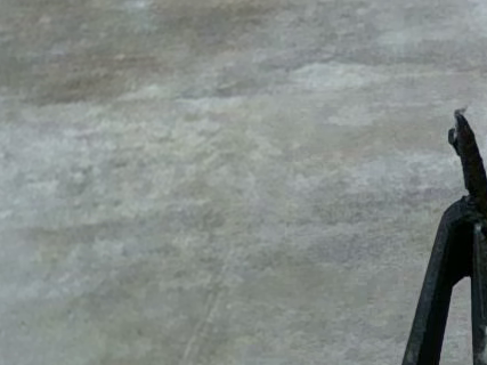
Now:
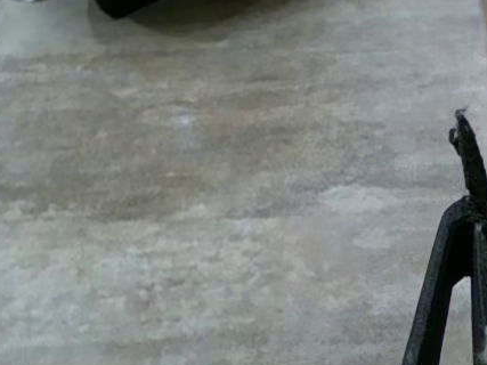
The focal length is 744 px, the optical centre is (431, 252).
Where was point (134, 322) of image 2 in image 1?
[65, 206]
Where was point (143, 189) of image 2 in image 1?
[87, 72]
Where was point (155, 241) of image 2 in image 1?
[97, 122]
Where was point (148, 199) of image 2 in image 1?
[93, 81]
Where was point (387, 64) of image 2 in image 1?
out of view
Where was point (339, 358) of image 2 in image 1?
[307, 240]
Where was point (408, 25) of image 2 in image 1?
out of view
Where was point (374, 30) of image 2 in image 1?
out of view
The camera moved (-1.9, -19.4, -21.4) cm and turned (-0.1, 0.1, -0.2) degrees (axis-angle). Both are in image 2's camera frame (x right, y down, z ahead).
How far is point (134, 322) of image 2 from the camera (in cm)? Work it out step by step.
Same point in image 1: (65, 206)
Lens distortion: small
With the camera's turn undone = (65, 206) rotated by (0.1, -0.1, 0.2) degrees = (64, 203)
Shift in y = 203 - 322 = -119 px
Pixels from centre = 203 - 252 = -49 px
Depth = (focal length * move down - pixels from centre * move ahead) / shift = (744 * (-19.4) - (-49) * (-21.4)) / (-119) = (-14433.6 - 1048.6) / (-119) = -15482.2 / (-119) = 130.1 cm
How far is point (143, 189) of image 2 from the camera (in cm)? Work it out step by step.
Same point in image 1: (87, 72)
Lens distortion: small
With the camera's turn undone = (87, 72) rotated by (0.1, -0.1, 0.2) degrees = (86, 69)
Shift in y = 69 - 189 = -120 px
Pixels from centre = 69 - 252 = -183 px
Depth = (focal length * move down - pixels from centre * move ahead) / shift = (744 * (-19.4) - (-183) * (-21.4)) / (-120) = (-14433.6 - 3916.2) / (-120) = -18349.8 / (-120) = 152.9 cm
